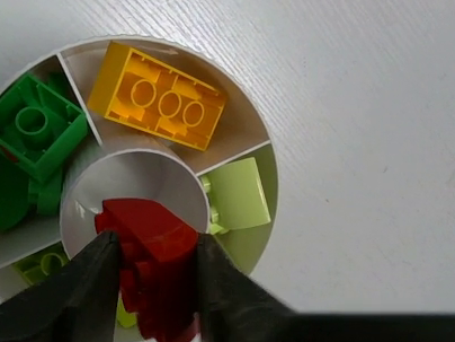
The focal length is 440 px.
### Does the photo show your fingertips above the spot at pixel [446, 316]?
yes

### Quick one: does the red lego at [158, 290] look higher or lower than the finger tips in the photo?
lower

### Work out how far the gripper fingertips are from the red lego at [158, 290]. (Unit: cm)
2

